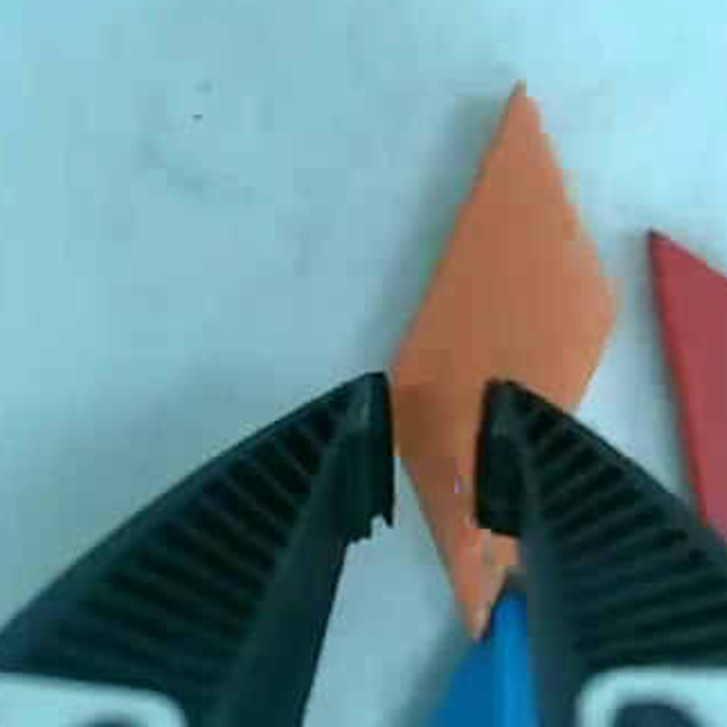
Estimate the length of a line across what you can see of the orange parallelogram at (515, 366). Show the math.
Actual size ≈ 2.7 cm
Edge pixels: (411, 325), (584, 394)
Size in the image = √((584 − 411)² + (394 − 325)²) = 186 px
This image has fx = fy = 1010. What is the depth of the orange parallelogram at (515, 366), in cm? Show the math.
Depth = focal length × actual size ÷ size in the image = 1010 × 2.7 ÷ 186 = 14.7 cm
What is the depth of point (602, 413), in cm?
14.6
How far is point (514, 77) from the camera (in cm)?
14.5
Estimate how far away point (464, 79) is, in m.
0.146
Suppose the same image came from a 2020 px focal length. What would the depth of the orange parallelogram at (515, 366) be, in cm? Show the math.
Depth = focal length × actual size ÷ size in the image = 2020 × 2.7 ÷ 186 = 29.3 cm
